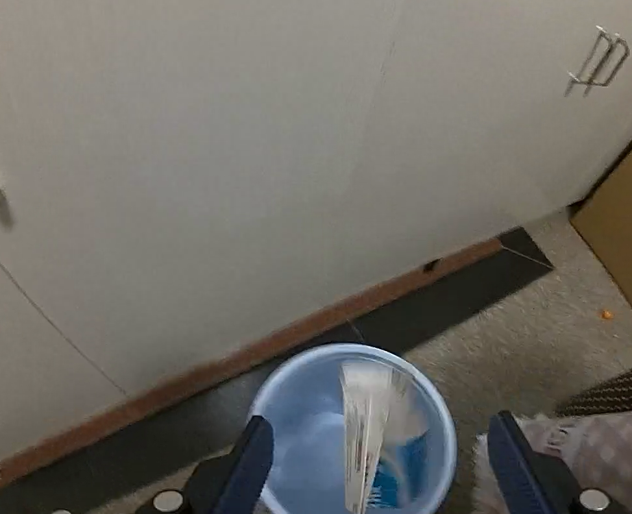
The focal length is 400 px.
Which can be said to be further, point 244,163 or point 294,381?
point 294,381

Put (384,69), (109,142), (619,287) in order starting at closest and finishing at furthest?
(109,142)
(384,69)
(619,287)

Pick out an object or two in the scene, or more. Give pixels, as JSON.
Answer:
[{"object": "light blue trash bin", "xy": [288, 405]}]

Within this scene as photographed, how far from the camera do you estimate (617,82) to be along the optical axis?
0.520m

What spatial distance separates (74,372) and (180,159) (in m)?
0.355

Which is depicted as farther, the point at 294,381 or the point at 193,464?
the point at 193,464

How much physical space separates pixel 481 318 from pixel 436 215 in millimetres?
320

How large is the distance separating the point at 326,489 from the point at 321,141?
1.720 feet

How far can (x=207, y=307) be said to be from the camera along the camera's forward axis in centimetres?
53.9

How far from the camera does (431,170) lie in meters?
0.532

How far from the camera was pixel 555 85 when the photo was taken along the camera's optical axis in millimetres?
470

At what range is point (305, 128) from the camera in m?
0.365

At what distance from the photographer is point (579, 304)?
89.5 centimetres

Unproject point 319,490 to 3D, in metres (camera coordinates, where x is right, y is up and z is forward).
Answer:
(-0.005, -0.378, 0.573)

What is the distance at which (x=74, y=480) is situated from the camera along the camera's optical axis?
0.567 meters

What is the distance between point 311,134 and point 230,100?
0.331 ft

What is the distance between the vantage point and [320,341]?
30.51 inches

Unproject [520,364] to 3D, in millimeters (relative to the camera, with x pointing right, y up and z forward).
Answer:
(455, -232, 783)
